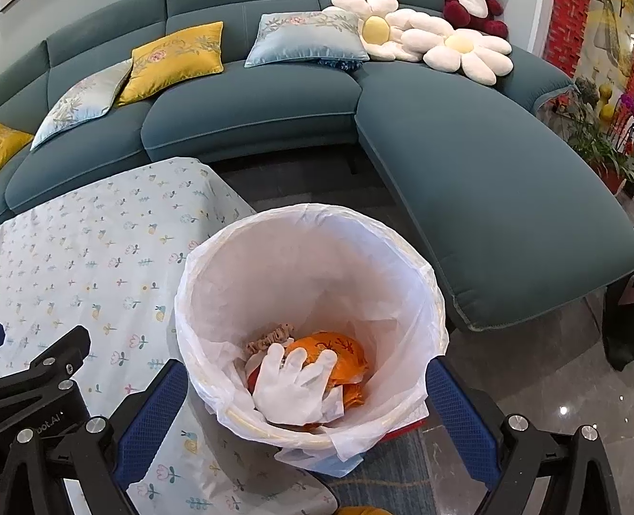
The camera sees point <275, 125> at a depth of 844 millimetres.
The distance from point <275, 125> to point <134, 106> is 539 millimetres.
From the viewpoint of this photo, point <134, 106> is 807 millimetres away.
